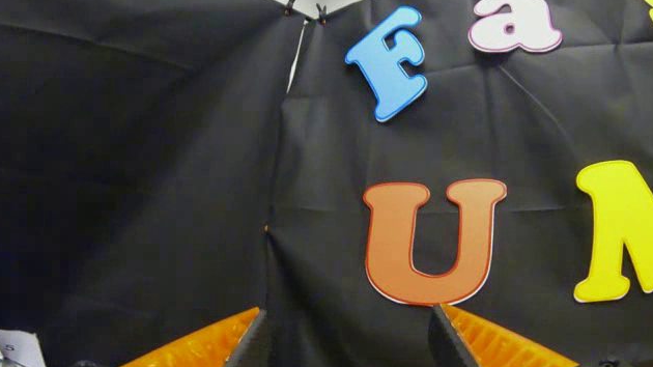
Input: Farther one, the spot at pixel x=514, y=128 or the spot at pixel x=384, y=185?
Output: The spot at pixel x=384, y=185.
Input: Farther one, the spot at pixel x=177, y=224 or the spot at pixel x=594, y=277?
Output: The spot at pixel x=177, y=224.
Input: Farther one, the spot at pixel x=402, y=194 or the spot at pixel x=284, y=101?
Output: The spot at pixel x=284, y=101.
Input: From the spot at pixel x=177, y=224, how far is the spot at pixel x=402, y=194? Answer in cm. Roughly is fine.
Output: Approximately 52 centimetres.
Input: Depth reading at the spot at pixel x=537, y=87? Answer in cm. Roughly is fine.
Output: Approximately 54 centimetres.
